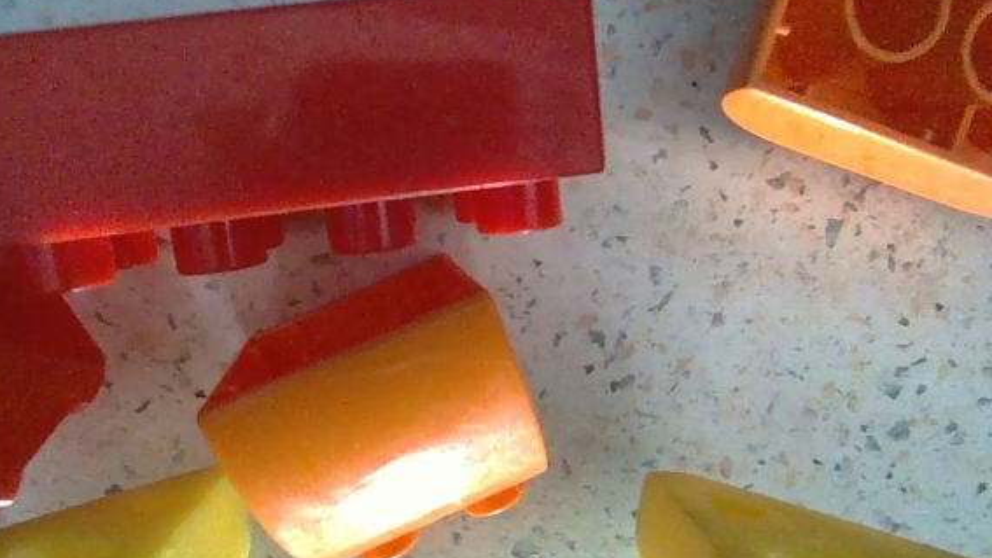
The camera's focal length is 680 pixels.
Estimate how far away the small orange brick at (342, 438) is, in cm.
7.7
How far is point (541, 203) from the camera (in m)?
0.07
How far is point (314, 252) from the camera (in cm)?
9.6
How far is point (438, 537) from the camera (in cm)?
10.3
